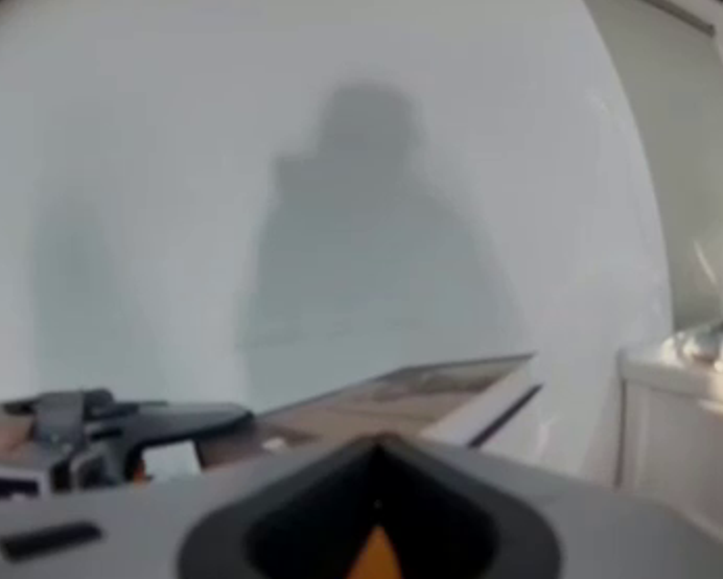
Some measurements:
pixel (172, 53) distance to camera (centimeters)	66.6
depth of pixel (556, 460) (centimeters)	63.0
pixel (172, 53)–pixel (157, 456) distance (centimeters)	102.3
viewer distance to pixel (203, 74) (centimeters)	66.2
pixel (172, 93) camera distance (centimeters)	65.8
